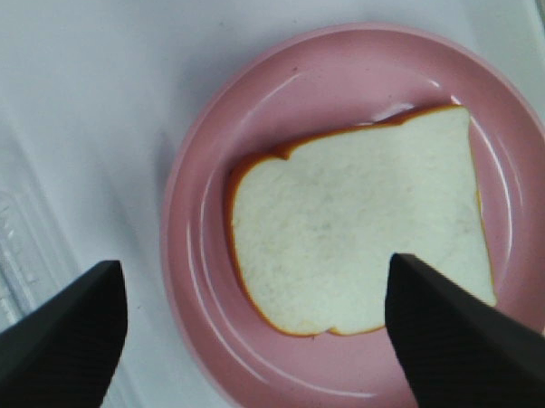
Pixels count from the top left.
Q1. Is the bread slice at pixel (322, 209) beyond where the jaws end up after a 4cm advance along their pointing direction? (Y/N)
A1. Y

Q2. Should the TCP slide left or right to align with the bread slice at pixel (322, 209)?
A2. That's right.

